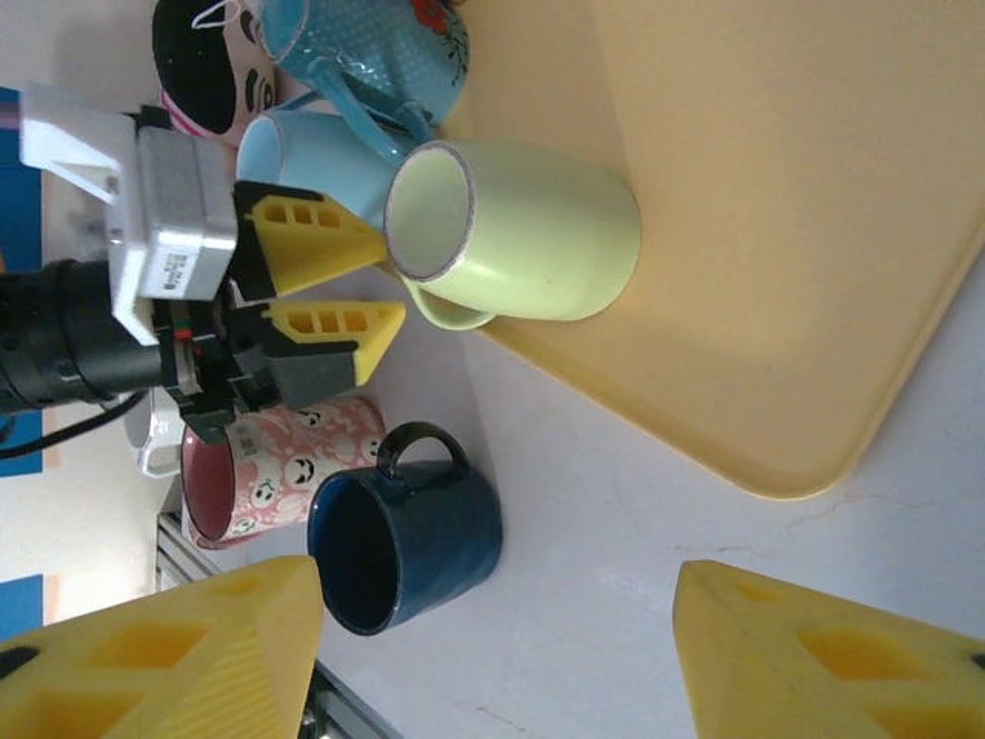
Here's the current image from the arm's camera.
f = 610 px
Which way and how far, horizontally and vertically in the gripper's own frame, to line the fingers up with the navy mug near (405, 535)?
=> 46 millimeters left, 142 millimeters down
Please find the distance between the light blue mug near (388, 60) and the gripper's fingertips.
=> 329 millimeters
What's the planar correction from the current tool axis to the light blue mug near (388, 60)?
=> 62 millimeters left, 75 millimeters up
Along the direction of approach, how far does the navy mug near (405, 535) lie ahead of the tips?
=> 169 millimeters
